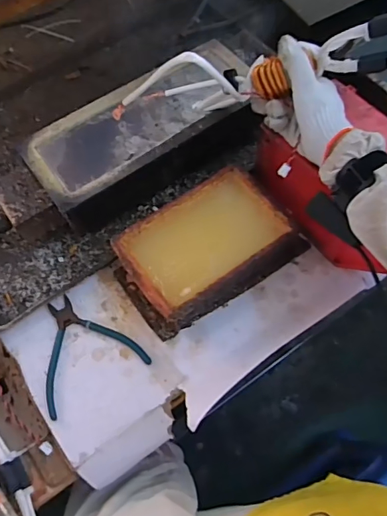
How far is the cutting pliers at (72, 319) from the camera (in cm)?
55.1
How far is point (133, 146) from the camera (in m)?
0.612
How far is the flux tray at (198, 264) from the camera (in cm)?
57.2
